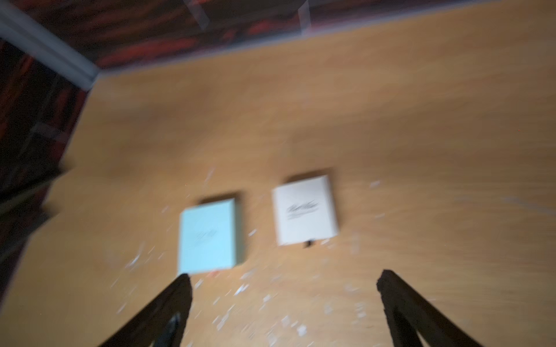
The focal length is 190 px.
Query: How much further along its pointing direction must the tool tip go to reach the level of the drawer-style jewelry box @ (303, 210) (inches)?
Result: 6.4in.
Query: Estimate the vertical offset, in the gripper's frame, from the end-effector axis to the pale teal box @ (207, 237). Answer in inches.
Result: Down 5.1in.
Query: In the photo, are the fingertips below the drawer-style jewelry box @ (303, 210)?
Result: Yes.
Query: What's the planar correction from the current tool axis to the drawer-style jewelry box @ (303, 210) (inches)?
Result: Right 1.3in and down 3.2in.
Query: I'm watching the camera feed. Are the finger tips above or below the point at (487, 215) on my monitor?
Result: Below.
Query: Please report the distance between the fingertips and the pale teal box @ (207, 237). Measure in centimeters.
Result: 23.9cm.
